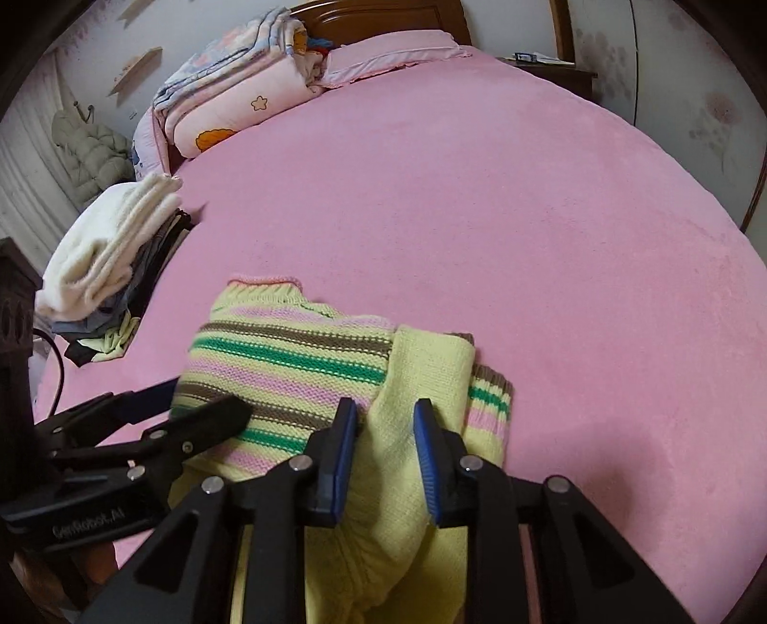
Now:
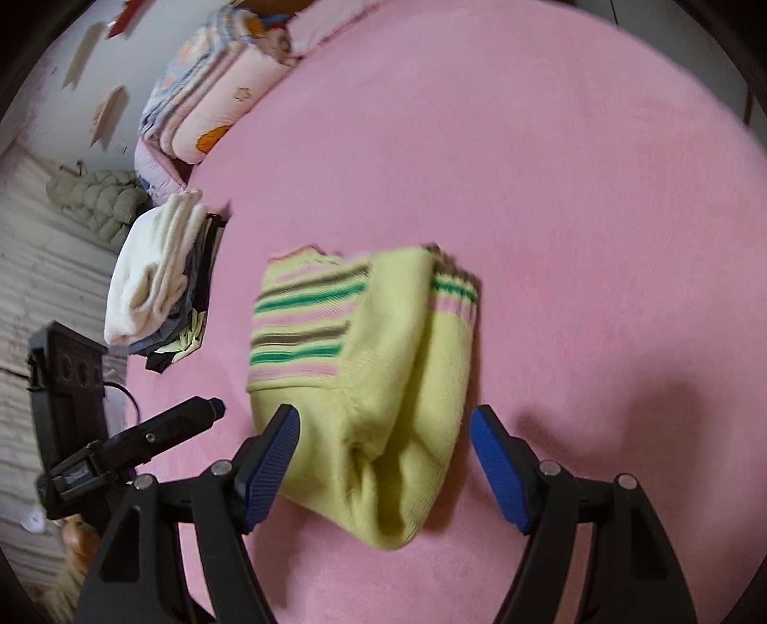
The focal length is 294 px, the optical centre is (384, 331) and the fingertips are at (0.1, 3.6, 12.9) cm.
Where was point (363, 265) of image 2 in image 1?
[381, 339]
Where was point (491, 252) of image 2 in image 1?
[527, 354]
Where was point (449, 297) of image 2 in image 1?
[484, 410]
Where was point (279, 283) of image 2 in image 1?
[239, 317]
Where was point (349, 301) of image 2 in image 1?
[350, 384]
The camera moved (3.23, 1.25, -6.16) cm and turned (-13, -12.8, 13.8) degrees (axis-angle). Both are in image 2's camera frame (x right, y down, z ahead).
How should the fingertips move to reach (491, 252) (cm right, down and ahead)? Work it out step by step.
Match in image 1: (527, 354)
Lens distortion: small
Corrected for the turn = (527, 354) rotated by (13, 12.8, -13.8) degrees = (617, 235)
Parallax in x = 617 − 491 = 126 px
Pixels from centre = 617 − 384 = 233 px
Depth = (focal length × move right − pixels from centre × move ahead) ÷ parallax = (294 × 3.23 − 233 × (-6.16)) ÷ 126 = (949.62 − (-1435.28)) ÷ 126 = 2384.9 ÷ 126 = 18.9 cm
Right of the camera ≈ 7.5 cm
Down from the camera ≈ -5.5 cm
Offset = (right, down, depth) − fingertips = (7.5, -5.5, 18.9) − (0.1, 3.6, 12.9) = (7.4, -9.1, 6.0) cm
Between the fingers? no
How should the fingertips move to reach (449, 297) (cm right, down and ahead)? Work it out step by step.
Match in image 1: (484, 410)
Lens distortion: small
Corrected for the turn = (484, 410) rotated by (13, 12.8, -13.8) degrees = (570, 310)
Parallax in x = 570 − 449 = 121 px
Pixels from centre = 570 − 384 = 186 px
Depth = (focal length × move right − pixels from centre × move ahead) ÷ parallax = (294 × 3.23 − 186 × (-6.16)) ÷ 121 = (949.62 − (-1145.76)) ÷ 121 = 2095.38 ÷ 121 = 17.3 cm
Right of the camera = (x − centre x) × depth ÷ focal length = (449 − 384) × 17.3 ÷ 294 = 3.8 cm
Down from the camera = (y − centre y) × depth ÷ focal length = (297 − 331) × 17.3 ÷ 294 = -2.0 cm
Offset = (right, down, depth) − fingertips = (3.8, -2.0, 17.3) − (0.1, 3.6, 12.9) = (3.7, -5.6, 4.4) cm
Between the fingers? no
